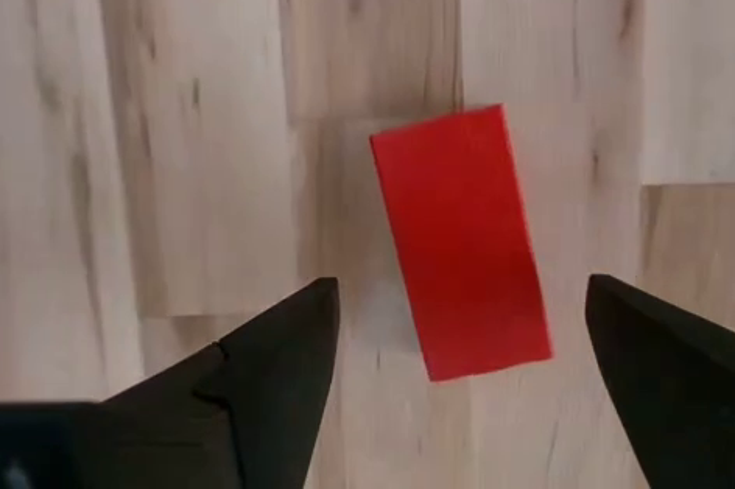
In the pointing direction, the distance still to close between the jaws and the red bar is 7 mm.
Aligning the fingers with the red bar, as seen in the wrist camera, takes a vertical move of 10 mm up.
To line the gripper up with the red bar, it needs to move 2 mm to the left.
